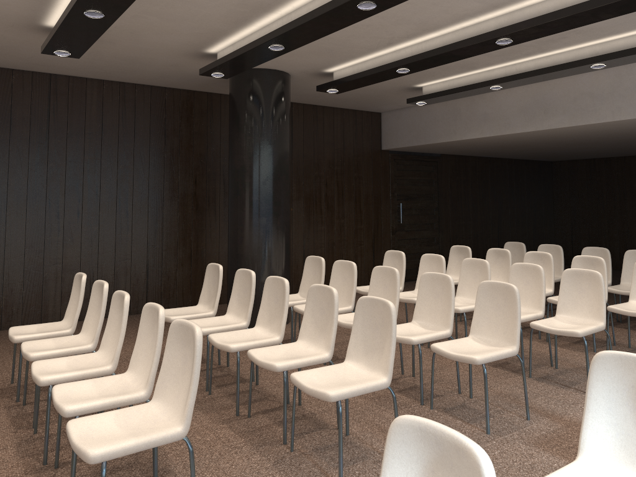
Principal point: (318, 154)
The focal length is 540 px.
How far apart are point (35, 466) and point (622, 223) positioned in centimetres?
1189

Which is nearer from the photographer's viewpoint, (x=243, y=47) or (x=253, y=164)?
(x=243, y=47)

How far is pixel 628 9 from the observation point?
160 inches

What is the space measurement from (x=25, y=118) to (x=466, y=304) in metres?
5.64

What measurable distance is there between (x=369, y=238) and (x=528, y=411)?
6.05 m

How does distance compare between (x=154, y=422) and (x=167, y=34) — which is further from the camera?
(x=167, y=34)

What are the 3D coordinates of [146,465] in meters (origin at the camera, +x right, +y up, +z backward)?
(-0.98, -1.77, -3.11)

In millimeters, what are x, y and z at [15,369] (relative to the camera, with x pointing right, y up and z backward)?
(-2727, -1944, -4912)

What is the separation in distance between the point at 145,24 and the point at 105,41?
778mm

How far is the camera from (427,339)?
4.14 m

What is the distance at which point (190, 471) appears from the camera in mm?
2437

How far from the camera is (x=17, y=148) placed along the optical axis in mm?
6680

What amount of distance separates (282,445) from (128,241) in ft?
15.3

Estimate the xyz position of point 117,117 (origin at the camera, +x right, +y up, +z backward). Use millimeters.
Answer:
(-2721, 499, -7394)

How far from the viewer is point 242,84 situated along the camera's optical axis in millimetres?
6775

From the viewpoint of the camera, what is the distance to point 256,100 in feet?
22.0

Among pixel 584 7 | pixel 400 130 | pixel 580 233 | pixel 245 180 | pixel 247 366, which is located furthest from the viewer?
pixel 580 233

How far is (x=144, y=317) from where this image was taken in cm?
330

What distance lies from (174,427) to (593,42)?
17.7 feet

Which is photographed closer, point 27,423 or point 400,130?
point 27,423

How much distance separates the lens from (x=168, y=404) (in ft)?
8.89

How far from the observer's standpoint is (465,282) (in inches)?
228

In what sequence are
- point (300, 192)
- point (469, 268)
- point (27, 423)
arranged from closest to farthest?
point (27, 423) < point (469, 268) < point (300, 192)
